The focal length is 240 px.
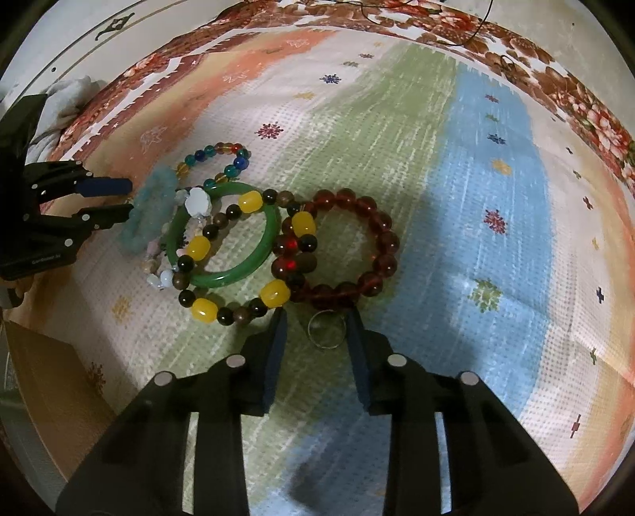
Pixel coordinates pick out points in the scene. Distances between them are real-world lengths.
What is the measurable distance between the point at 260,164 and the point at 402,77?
0.710ft

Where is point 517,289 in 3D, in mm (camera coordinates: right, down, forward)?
(127, 21, 115)

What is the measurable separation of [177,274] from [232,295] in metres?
0.03

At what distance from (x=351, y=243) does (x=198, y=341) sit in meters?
0.10

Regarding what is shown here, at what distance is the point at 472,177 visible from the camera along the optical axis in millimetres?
153

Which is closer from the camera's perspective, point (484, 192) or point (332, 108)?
point (484, 192)

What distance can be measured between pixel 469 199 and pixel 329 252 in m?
0.11

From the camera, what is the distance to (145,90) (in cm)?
28.1

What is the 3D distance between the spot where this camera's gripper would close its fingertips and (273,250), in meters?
0.05

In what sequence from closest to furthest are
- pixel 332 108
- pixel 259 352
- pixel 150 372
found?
pixel 259 352 < pixel 150 372 < pixel 332 108

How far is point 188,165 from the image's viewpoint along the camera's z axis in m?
0.17

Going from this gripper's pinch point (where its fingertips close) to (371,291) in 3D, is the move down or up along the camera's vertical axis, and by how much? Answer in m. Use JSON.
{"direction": "up", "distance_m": 0.019}

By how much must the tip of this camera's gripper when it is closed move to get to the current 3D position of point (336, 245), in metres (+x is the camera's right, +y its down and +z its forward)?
(0.010, -0.043, 0.007)

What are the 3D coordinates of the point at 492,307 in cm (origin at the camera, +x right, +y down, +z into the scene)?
(10.2, 2.9, 11.3)

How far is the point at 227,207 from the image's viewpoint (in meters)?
0.14

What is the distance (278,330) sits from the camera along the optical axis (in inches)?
3.82

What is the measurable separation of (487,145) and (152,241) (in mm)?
292

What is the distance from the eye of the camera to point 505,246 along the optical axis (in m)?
0.13

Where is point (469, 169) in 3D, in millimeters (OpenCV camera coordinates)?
(120, -69, 157)

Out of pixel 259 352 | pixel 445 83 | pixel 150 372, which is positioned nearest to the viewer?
pixel 259 352

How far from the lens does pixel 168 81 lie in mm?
279

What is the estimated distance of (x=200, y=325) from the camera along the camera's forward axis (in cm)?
11.8

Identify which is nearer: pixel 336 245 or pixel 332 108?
pixel 336 245

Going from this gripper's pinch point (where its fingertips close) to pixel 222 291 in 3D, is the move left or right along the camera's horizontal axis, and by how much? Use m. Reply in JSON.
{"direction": "left", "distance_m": 0.054}

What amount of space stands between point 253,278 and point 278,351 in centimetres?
5.0

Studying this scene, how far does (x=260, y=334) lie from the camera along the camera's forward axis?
91mm
